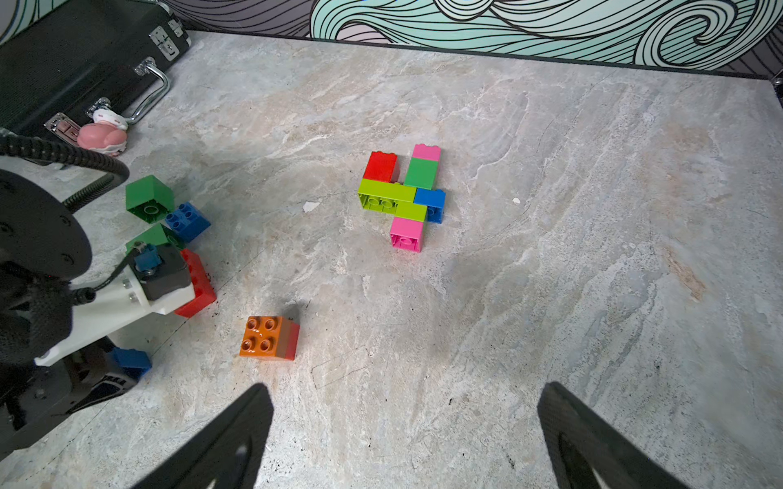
Can you tell me the distance from the gripper's fingers to the orange brick at (267, 331)?
18.5 centimeters
I need to line up with the small blue brick at (186, 221). How far sideways?
25.2 centimeters to the left
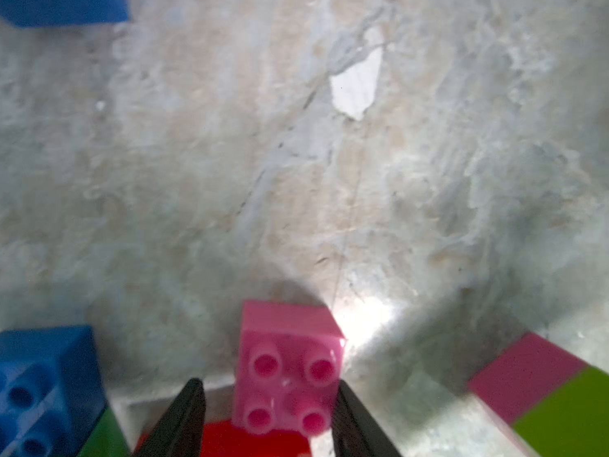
Can you tell me the distance from the gripper's fingers to the green brick at (586, 426)?
9.8 centimeters
